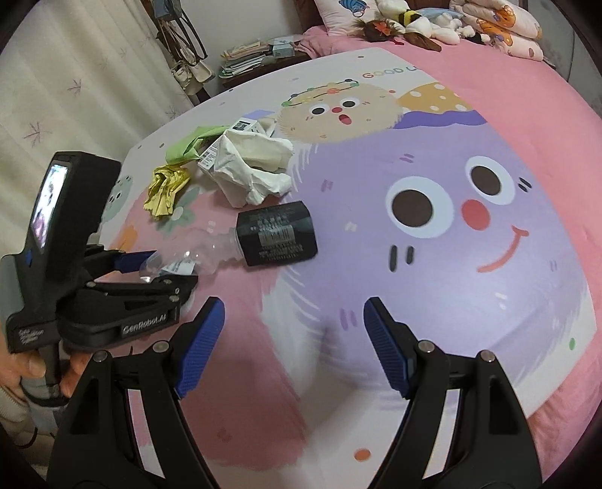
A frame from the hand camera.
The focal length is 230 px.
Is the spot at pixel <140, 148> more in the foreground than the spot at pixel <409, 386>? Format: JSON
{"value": false}
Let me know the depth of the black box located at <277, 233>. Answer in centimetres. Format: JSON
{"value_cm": 19.5}
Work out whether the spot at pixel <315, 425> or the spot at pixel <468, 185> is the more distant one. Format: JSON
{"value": "spot at pixel <468, 185>"}
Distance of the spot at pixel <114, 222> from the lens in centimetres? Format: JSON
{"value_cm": 34.6}
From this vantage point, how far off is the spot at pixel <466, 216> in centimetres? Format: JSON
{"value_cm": 18.5}
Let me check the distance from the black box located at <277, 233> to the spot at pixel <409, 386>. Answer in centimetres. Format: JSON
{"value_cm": 15.4}
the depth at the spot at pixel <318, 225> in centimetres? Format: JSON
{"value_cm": 22.4}
